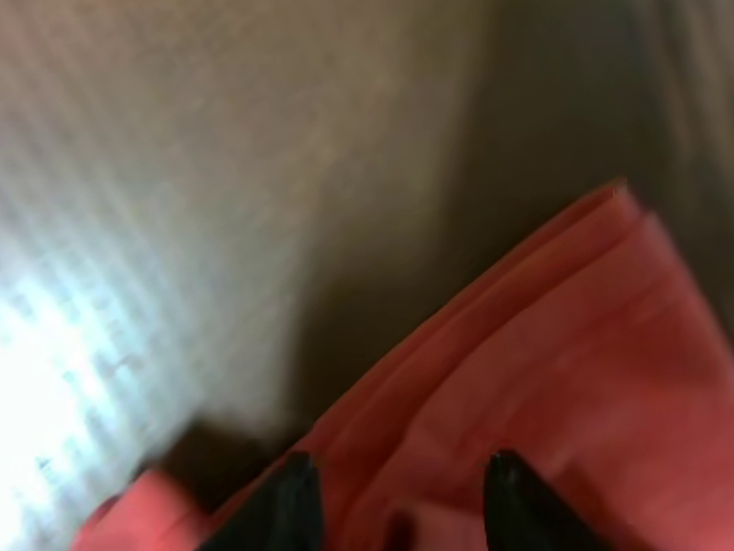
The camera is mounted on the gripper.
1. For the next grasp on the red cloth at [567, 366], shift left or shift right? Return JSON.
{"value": "right"}
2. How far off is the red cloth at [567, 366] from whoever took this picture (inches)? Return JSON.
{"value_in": 5.4}
